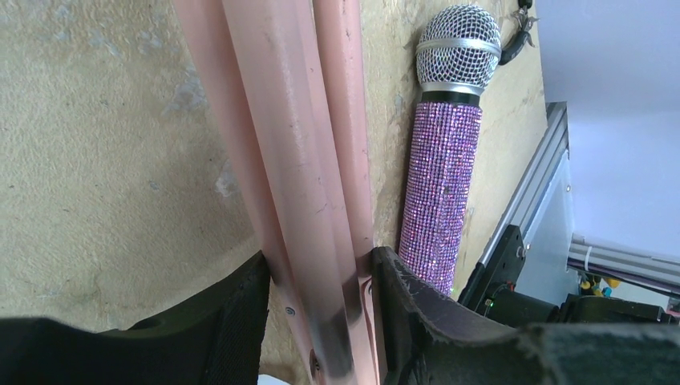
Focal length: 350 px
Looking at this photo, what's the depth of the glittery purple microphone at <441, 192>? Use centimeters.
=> 21.2
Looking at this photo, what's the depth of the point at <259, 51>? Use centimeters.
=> 7.8
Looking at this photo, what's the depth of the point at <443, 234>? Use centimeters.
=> 21.8
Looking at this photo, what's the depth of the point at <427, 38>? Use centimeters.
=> 20.6
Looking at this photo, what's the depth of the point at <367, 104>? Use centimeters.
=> 20.2
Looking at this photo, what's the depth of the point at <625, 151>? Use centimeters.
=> 45.5
